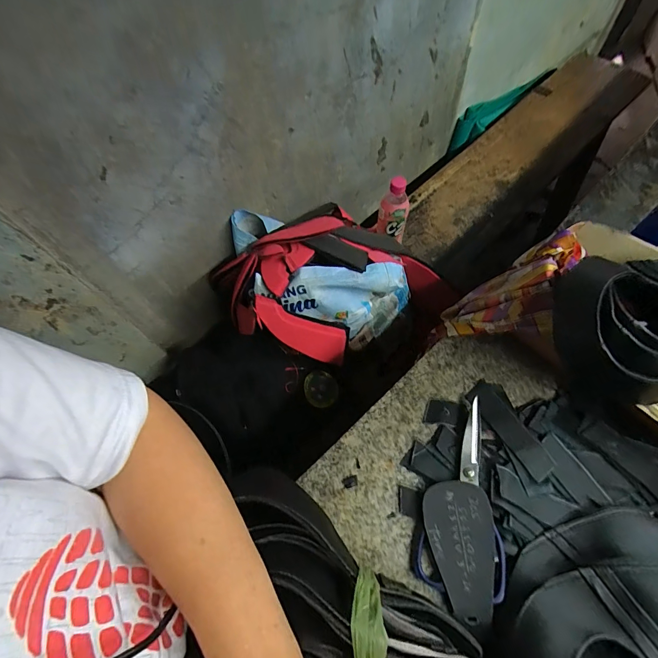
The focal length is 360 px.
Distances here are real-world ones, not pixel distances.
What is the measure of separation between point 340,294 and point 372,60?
0.49 m

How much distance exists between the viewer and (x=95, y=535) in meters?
0.23

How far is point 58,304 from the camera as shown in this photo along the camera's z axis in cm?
53.1

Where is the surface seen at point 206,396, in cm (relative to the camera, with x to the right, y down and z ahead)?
(-21.5, 11.9, 63.5)

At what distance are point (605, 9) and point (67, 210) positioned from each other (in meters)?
1.98

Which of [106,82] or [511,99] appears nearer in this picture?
[106,82]

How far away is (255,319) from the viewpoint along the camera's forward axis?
599mm

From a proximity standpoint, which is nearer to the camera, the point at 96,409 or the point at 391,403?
the point at 96,409

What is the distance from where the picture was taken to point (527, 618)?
0.999 feet

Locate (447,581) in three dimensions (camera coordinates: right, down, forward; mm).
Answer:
(110, 236, 339)

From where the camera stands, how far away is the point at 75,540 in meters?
0.21

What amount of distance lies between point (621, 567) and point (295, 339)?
47.6 centimetres

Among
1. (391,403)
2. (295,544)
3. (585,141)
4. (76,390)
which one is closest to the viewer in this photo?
(76,390)

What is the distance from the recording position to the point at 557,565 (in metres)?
0.34

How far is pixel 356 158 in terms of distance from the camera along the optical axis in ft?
2.76

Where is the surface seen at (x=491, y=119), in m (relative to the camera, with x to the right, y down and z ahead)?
(0.521, -0.672, 1.162)

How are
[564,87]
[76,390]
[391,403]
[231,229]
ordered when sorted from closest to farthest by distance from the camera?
[76,390]
[391,403]
[231,229]
[564,87]

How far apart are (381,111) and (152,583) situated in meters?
0.91

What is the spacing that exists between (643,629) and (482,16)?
3.738 ft

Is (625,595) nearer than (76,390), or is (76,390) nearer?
(76,390)

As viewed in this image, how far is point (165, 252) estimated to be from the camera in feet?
2.14

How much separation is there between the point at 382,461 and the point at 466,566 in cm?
12.1

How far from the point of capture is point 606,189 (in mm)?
588
